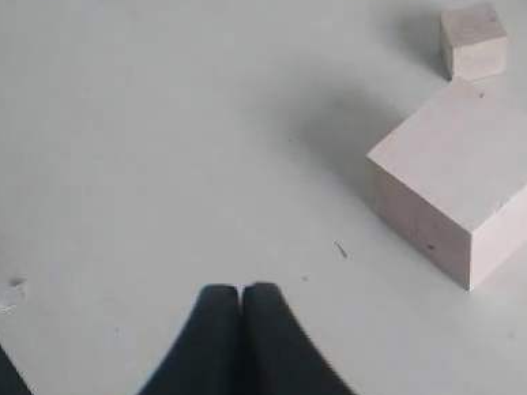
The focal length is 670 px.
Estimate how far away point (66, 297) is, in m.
0.496
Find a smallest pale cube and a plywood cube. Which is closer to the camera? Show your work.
Smallest pale cube: pixel (474, 38), depth ≈ 48.6 cm
Plywood cube: pixel (469, 173), depth ≈ 37.9 cm
Comparison: 37.9 < 48.6
Closer to the camera: plywood cube
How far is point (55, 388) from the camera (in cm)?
45.8
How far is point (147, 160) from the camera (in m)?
0.552
